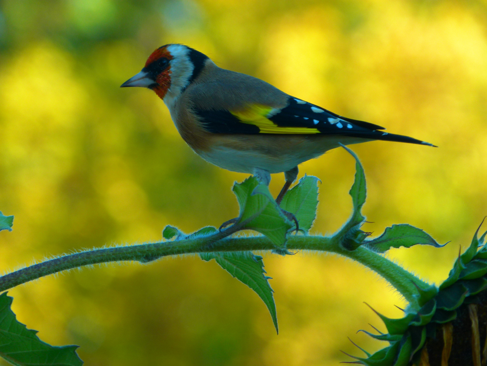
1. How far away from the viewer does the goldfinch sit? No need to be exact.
31 cm
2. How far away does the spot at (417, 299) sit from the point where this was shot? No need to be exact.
22 cm
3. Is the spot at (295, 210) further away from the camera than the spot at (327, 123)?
nope
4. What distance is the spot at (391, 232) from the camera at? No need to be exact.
23 cm
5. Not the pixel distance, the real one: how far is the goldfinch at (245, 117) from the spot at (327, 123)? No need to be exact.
4 cm
